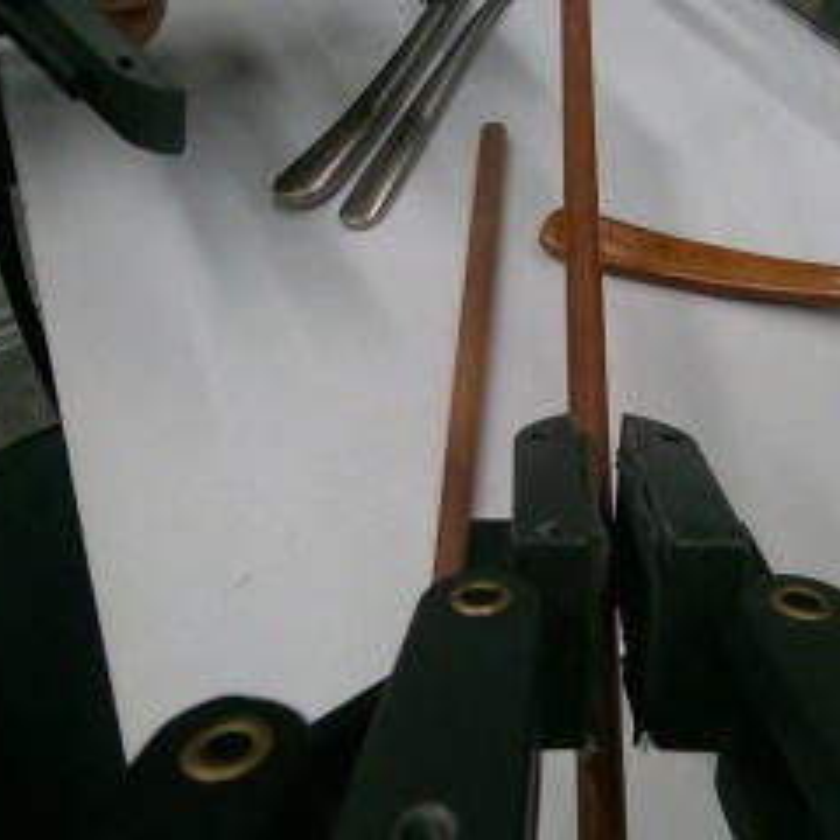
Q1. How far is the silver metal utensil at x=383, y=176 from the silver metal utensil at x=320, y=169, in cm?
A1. 2.0

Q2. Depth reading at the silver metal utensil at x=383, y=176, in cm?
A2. 23.5

